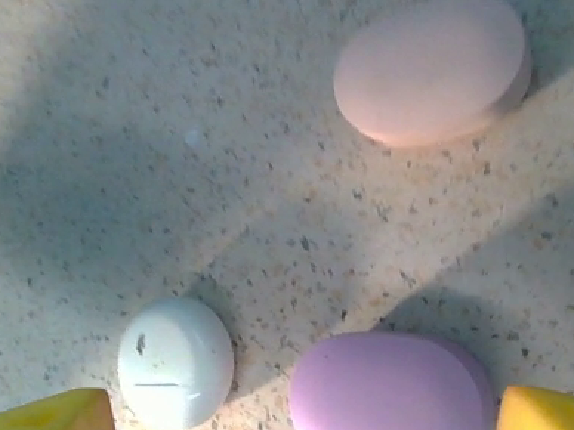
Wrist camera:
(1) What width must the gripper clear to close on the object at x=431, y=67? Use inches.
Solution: ~2.3 inches.
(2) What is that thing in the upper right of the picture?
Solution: It's a smooth, pale pink oval object that looks like a bar of soap or a small case.
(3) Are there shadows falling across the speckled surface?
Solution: Yes, there are several soft shadows across the surface.
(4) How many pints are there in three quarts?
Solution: Six pints
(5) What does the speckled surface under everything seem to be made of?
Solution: Speckled stone or a stone-like laminate
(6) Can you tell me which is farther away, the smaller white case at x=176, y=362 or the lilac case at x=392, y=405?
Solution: The smaller white case.
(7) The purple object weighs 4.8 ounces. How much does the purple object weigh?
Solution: The purple object weighs 4.8 ounces.
